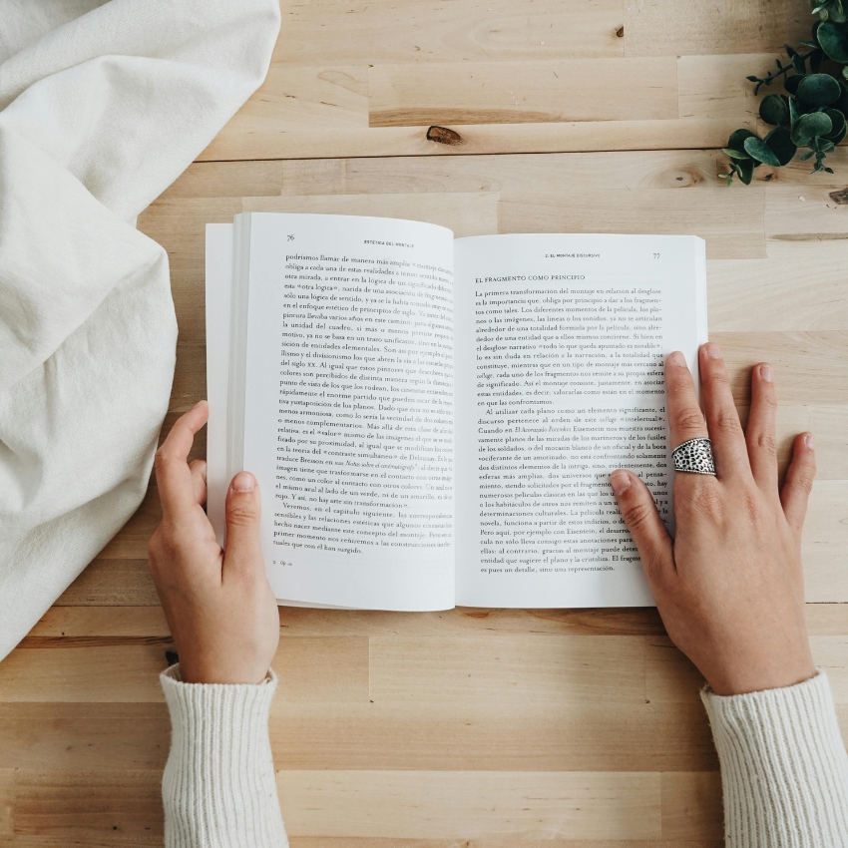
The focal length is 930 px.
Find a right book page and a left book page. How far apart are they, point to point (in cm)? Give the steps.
Right book page: pixel (563, 408), depth ≈ 50.0 cm
Left book page: pixel (338, 401), depth ≈ 49.1 cm
Gap across the image ≈ 12.0 cm
Depth gap = 50.0 - 49.1 = 0.9 cm
Distance = √(gap across the image² + depth gap²) = √(12.0² + 0.9²) = 12.0 cm
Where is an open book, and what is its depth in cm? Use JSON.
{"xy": [442, 404], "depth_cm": 49.9}
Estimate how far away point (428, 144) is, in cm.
51.9
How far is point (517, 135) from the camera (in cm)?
51.8
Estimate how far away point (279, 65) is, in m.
0.523
